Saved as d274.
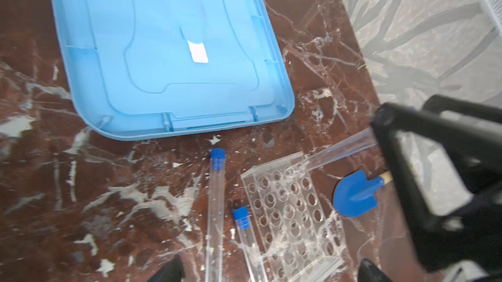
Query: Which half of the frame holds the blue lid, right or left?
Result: Left.
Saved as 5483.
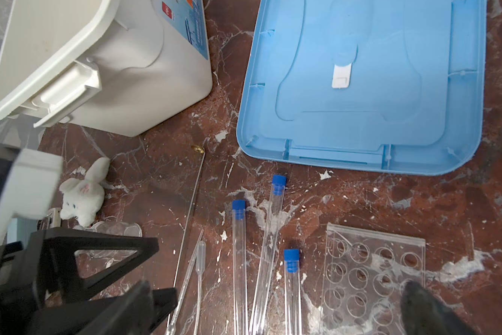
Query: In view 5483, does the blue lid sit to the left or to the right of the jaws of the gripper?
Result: Right.
